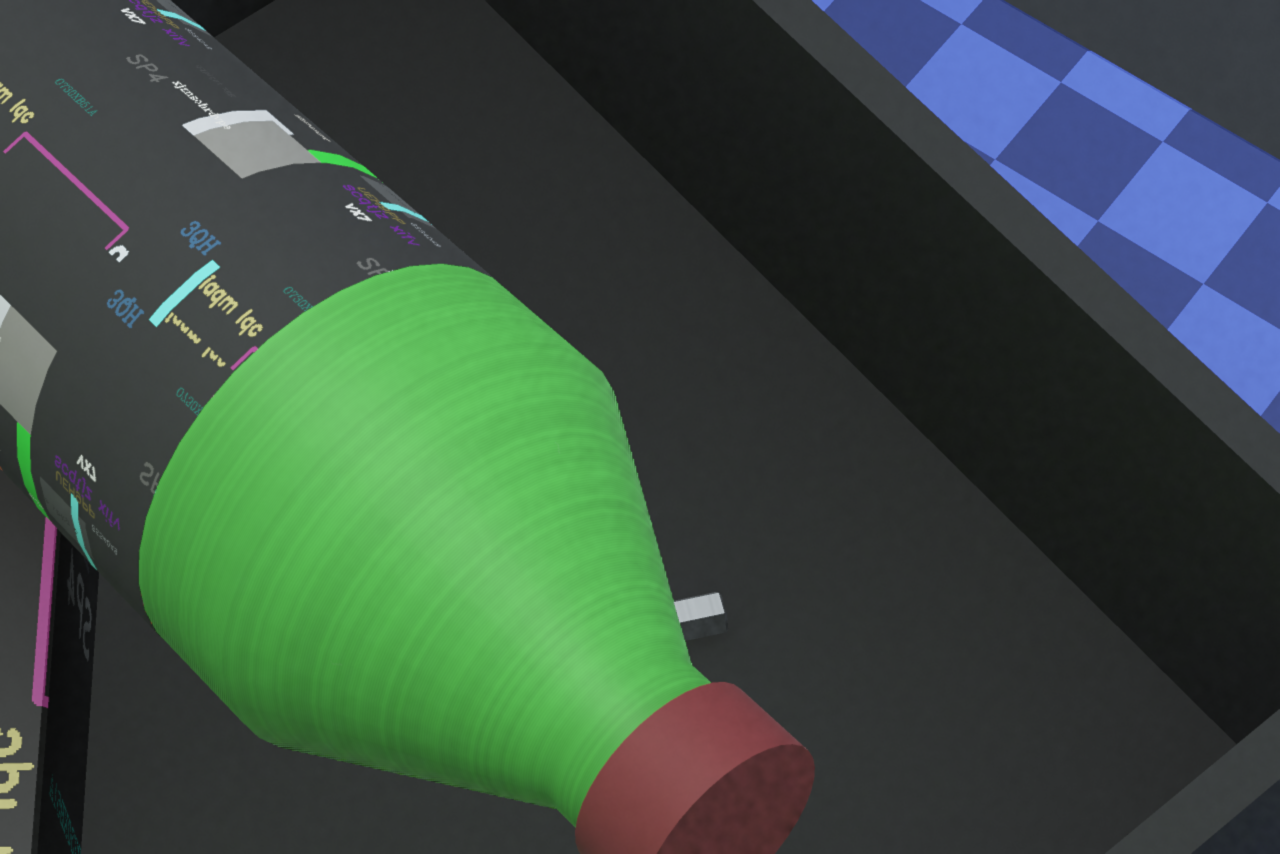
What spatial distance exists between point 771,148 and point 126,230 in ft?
0.47

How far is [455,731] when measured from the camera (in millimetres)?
383

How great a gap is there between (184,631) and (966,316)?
15.4cm

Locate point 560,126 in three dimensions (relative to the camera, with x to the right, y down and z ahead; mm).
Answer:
(-15, -57, 561)

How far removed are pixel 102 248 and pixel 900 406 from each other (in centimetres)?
17.4

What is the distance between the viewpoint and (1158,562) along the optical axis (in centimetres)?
48.3

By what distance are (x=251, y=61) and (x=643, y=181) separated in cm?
8.0

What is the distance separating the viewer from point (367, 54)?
56.8 centimetres

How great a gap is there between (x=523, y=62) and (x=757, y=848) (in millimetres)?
224

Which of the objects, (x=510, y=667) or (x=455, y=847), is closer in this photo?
(x=510, y=667)

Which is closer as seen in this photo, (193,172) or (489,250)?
(193,172)

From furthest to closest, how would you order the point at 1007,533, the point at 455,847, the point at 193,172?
1. the point at 1007,533
2. the point at 455,847
3. the point at 193,172

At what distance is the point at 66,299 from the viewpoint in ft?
1.33

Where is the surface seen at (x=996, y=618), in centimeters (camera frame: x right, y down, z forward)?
(6.2, 3.3, 50.9)

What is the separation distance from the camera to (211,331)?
15.51 inches

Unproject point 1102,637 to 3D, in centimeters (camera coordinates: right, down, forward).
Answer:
(8.0, 3.6, 50.8)

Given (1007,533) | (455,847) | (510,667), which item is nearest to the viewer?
(510,667)

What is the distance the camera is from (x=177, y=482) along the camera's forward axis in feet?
1.28

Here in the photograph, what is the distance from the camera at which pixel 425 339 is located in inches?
15.36

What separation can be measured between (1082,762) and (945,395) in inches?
2.65

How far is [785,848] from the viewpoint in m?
0.49

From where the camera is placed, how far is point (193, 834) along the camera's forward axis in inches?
19.13
